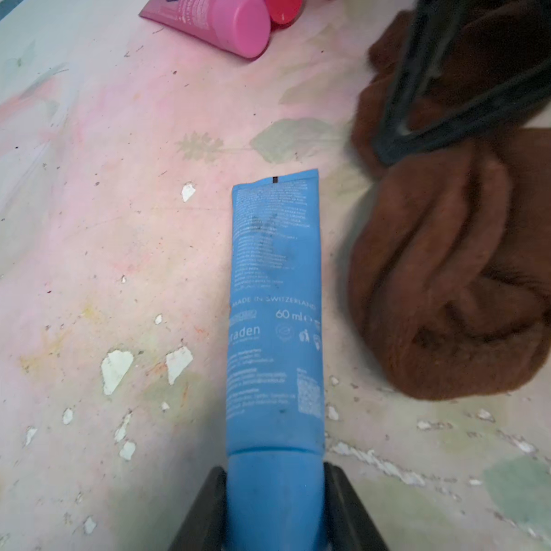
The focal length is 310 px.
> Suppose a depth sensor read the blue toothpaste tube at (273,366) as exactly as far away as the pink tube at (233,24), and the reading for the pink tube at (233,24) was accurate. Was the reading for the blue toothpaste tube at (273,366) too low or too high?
Too high.
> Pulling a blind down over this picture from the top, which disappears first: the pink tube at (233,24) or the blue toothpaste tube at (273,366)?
The pink tube.
